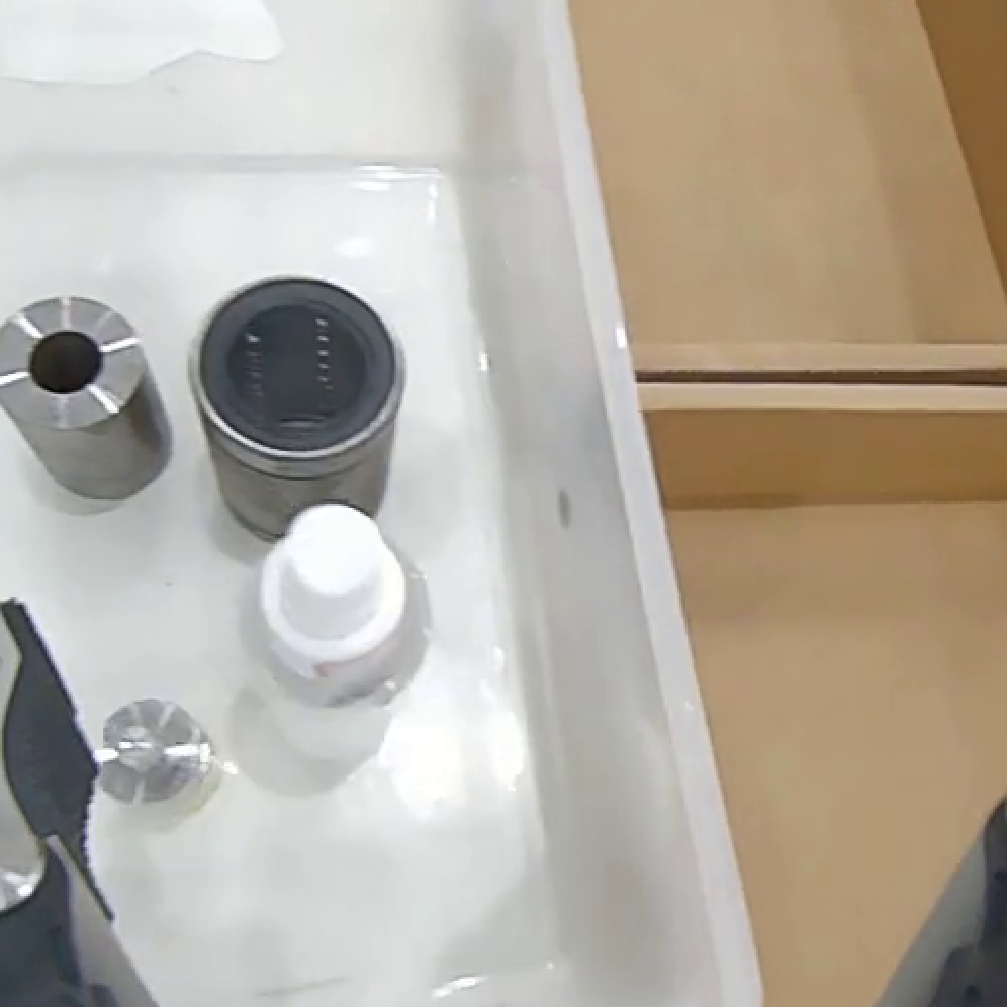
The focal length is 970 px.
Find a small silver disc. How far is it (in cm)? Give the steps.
Location: (154, 753)
Edges: (149, 808), (171, 701)
Apparent span = sqrt((171 - 149)^2 + (808 - 701)^2) = 109 px
Real span: about 2.5 cm
Distance from the camera = focal length * real span / apparent span = 970 * 2.5 / 109 = 22.2 cm
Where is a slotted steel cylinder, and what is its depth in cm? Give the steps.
Location: (73, 405)
Edges: (24, 440), (144, 353)
Apparent span = sqrt((144 - 24)^2 + (440 - 353)^2) = 148 px
Real span: about 3.7 cm
Distance from the camera = focal length * real span / apparent span = 970 * 3.7 / 148 = 24.2 cm
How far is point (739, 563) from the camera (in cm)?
32.1
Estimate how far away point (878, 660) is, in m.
0.320
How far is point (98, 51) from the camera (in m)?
0.278
